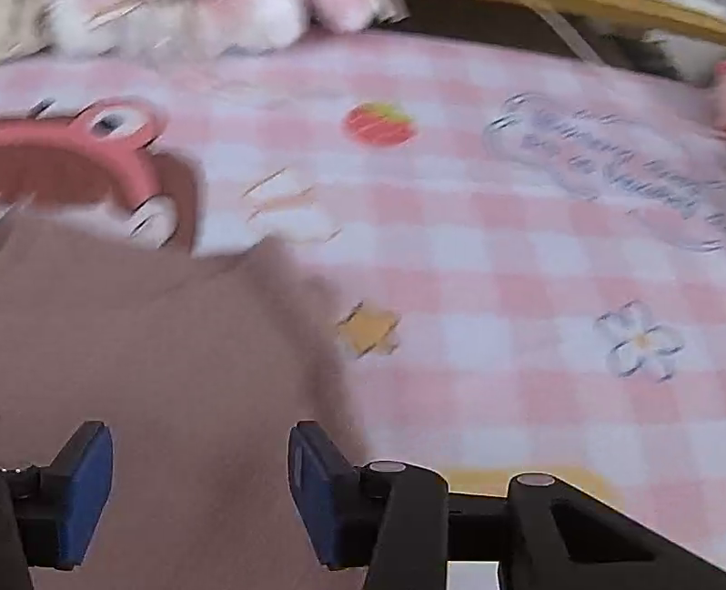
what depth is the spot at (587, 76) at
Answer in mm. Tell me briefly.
Depth: 435 mm.
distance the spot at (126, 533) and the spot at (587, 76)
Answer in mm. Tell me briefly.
About 401 mm.
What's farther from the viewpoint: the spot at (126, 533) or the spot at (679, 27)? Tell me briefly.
Farther: the spot at (679, 27)
